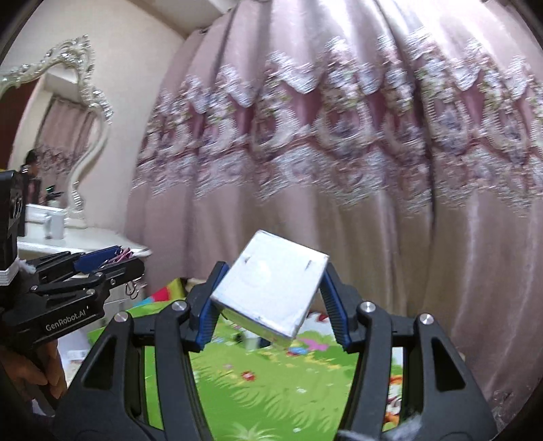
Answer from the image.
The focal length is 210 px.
estimated depth of the white rectangular box at column 271, row 288 ... 9 centimeters.
range to the point at column 323, row 344 ... 56 centimeters.
the point at column 268, row 59 camera distance ... 70 centimeters.
Distance (the point at column 200, row 308, the white rectangular box at column 271, row 288) ... 3 centimeters.
the point at column 358, row 314 depth ... 7 centimeters.
